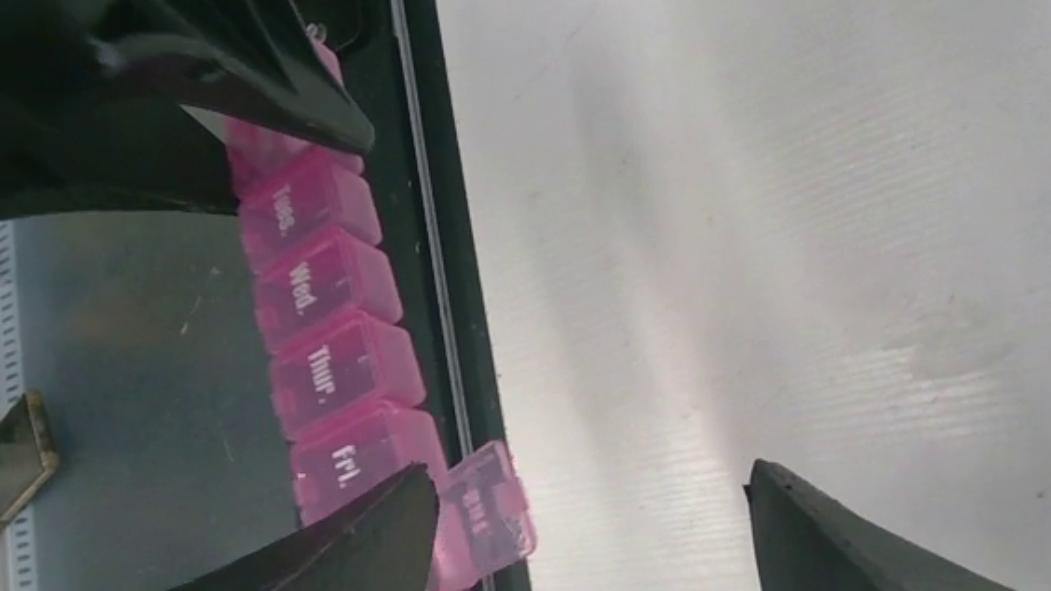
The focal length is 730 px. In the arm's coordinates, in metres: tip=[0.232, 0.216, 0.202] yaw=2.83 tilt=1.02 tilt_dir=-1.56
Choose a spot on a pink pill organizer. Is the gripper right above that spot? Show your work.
Pink pill organizer: pixel (345, 375)
Where the gripper would land: (799, 457)
Error right in the image ≈ -0.087 m
Error up in the image ≈ 0.027 m
Image right, in the arm's axes = (cos(yaw), sin(yaw)) = (cos(2.83), sin(2.83)) = (-0.952, 0.307)
Image up, in the arm's axes = (-sin(yaw), cos(yaw)) = (-0.307, -0.952)
Move = error right × image right + error up × image up = -0.087 × (-0.952, 0.307) + 0.027 × (-0.307, -0.952) = (0.075, -0.052) m
New position = tip + move = (0.232, 0.216) + (0.075, -0.052) = (0.307, 0.164) m
Distance to move = √(0.075² + (-0.052)²) = 0.091 m
Lined up (within 0.02 m)? 0.091 ≥ 0.02, so no
